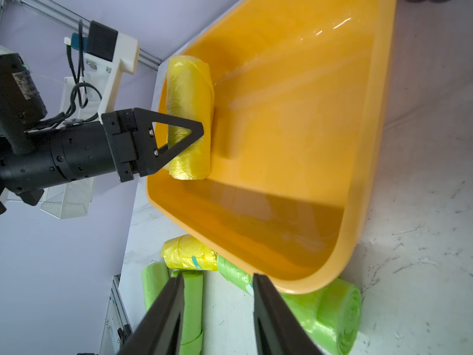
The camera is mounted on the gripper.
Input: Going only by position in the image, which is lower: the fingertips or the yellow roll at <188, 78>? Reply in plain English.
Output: In the image, the fingertips appear lower than the yellow roll at <188, 78>.
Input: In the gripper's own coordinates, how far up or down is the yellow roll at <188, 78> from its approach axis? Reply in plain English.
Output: Move 7.6 cm up.
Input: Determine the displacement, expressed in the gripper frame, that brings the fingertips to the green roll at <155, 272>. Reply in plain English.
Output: Move the gripper 11.8 cm left, 23.8 cm down and 19.8 cm forward.
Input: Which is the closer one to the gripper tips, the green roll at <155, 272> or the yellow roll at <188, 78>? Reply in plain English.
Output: The yellow roll — that one's closer.
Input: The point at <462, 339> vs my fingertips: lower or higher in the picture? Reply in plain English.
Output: In the picture, the point at <462, 339> appears lower than the fingertips.
